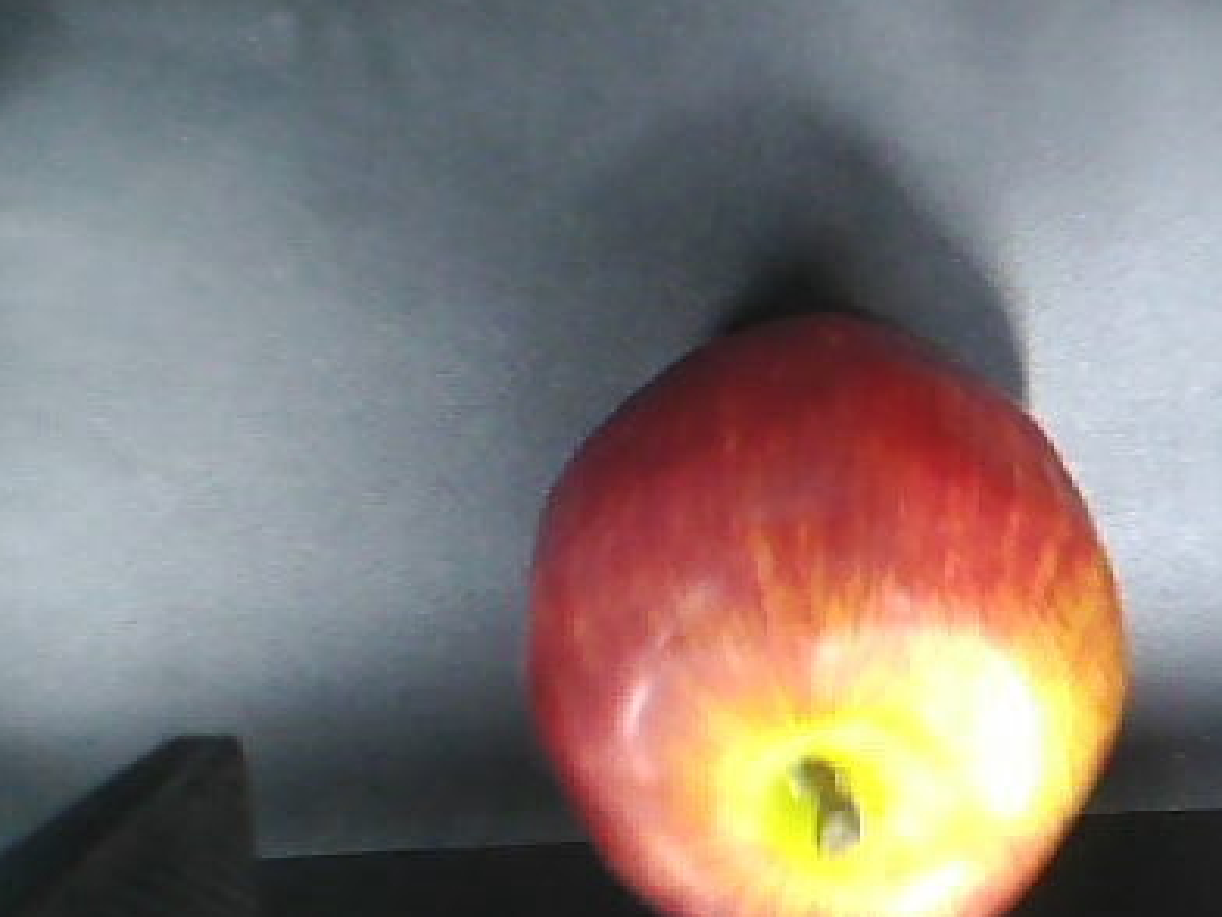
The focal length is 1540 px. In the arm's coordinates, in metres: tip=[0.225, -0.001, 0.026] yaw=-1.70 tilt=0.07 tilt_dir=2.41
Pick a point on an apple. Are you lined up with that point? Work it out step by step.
Apple: pixel (830, 634)
Where the gripper would land: (797, 592)
Gap right in the picture ≈ 0.004 m
Gap up in the picture ≈ -0.005 m
Picture right, in the arm's axes = (cos(yaw), sin(yaw)) = (cos(-1.70), sin(-1.70)) = (-0.129, -0.992)
Picture up, in the arm's axes = (-sin(yaw), cos(yaw)) = (0.992, -0.129)
Move = gap right · picture right + gap up · picture up = 0.004 · (-0.129, -0.992) + (-0.005) · (0.992, -0.129) = (-0.005, -0.003) m
New position = tip + move = (0.225, -0.001) + (-0.005, -0.003) = (0.220, -0.004) m
Distance to move = √((-0.005)² + (-0.003)²) = 0.006 m
Lined up (within 0.02 m)? 0.006 < 0.02, so yes
